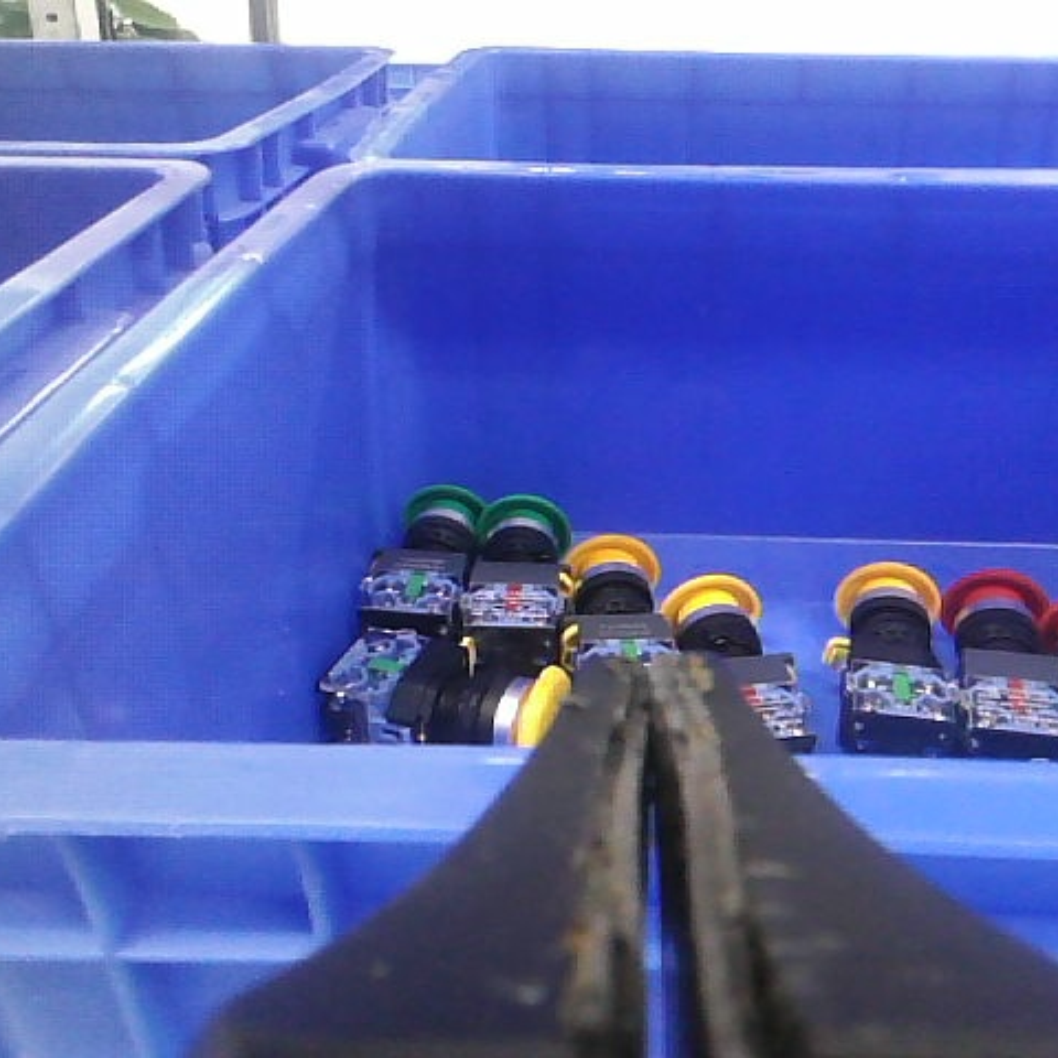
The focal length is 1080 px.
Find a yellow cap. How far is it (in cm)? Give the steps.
Position in the image: (715, 589)
Edges: (664, 603), (756, 595)
Apparent size = √((756 - 664)² + (603 - 595)²) = 92 px
Physical size ≈ 3.4 cm
Distance = focal length · physical size / apparent size = 1080 · 3.4 / 92 = 39.9 cm
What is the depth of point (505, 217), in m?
0.407
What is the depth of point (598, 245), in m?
0.413
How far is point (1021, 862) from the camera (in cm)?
14.0
